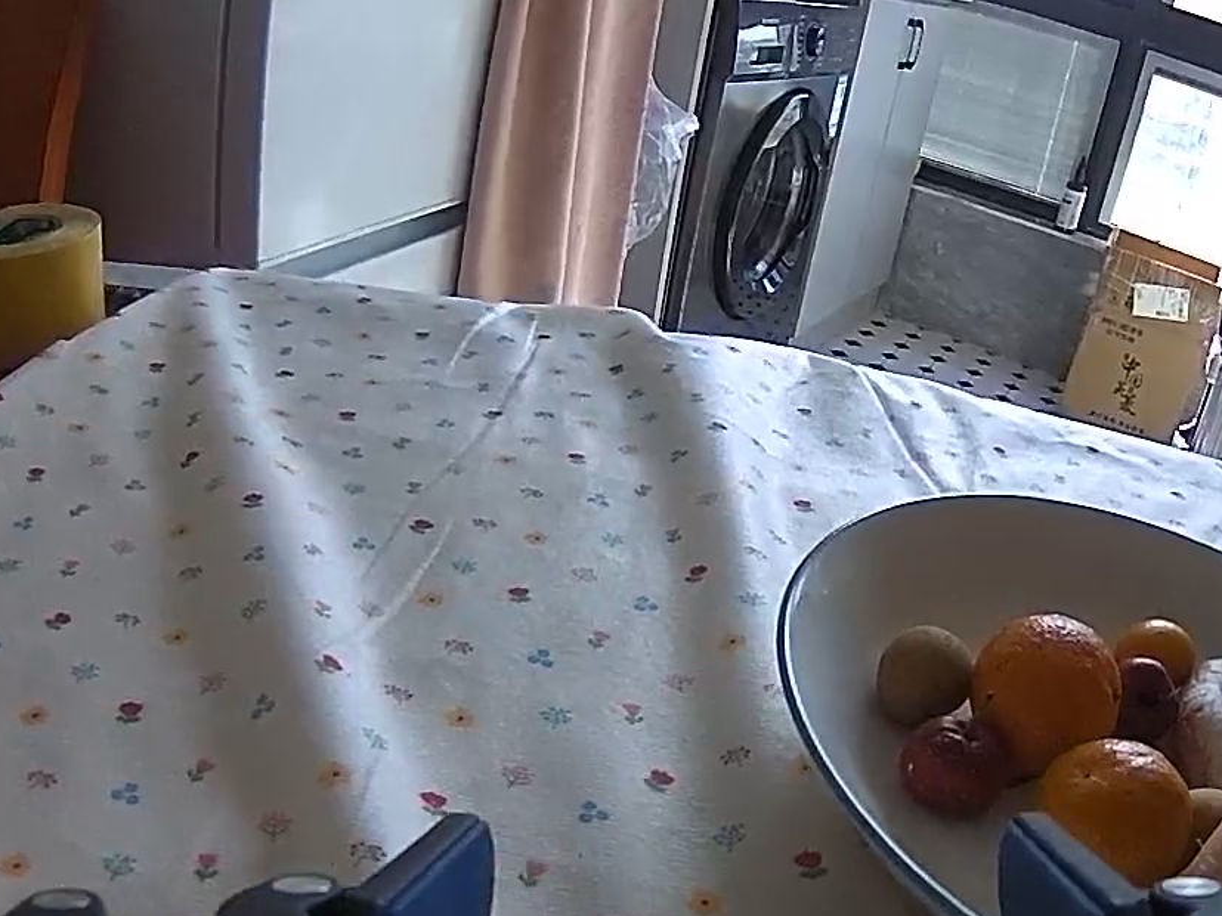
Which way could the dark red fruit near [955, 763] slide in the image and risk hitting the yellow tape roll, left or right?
left
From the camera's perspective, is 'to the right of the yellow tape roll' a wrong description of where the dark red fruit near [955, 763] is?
no
